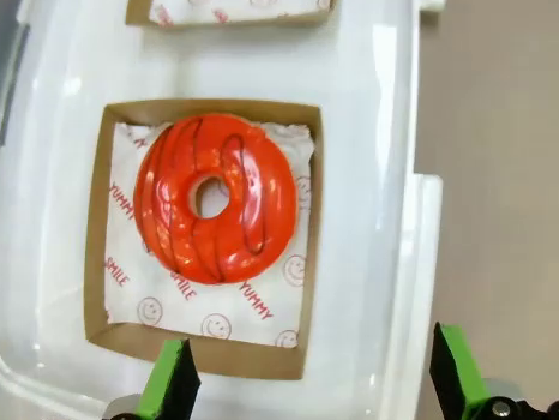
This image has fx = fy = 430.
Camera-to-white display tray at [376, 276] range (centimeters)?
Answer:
24 centimeters
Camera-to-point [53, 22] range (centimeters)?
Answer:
29 centimeters
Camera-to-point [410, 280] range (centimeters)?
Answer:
21 centimeters
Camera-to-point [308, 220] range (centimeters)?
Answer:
24 centimeters
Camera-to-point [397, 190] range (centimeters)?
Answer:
24 centimeters
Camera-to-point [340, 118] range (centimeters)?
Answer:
25 centimeters
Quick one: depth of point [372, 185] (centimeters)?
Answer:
24 centimeters
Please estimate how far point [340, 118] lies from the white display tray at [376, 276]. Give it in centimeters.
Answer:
9 centimeters
